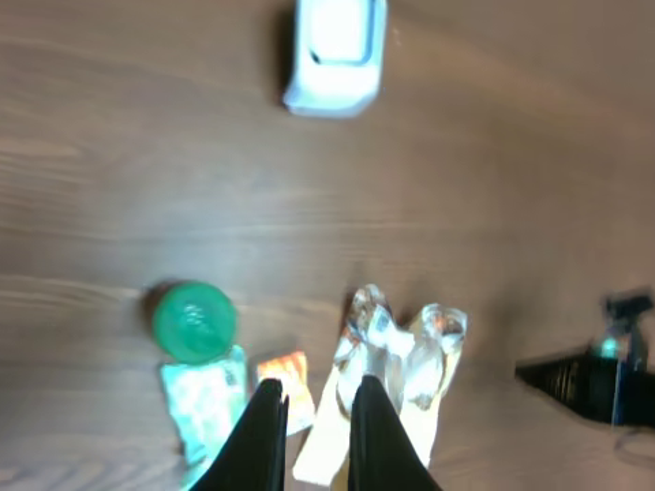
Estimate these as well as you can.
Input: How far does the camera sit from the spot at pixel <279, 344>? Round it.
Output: 46 cm
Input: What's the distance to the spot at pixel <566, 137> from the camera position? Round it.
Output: 68 cm
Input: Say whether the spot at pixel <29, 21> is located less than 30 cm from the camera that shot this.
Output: no
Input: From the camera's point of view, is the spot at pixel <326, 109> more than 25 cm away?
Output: yes
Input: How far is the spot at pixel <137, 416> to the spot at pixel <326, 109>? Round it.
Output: 37 cm
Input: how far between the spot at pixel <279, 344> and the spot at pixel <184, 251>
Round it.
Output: 14 cm
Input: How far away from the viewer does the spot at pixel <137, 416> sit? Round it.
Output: 40 cm
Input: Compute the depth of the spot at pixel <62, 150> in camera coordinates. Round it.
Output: 39 cm
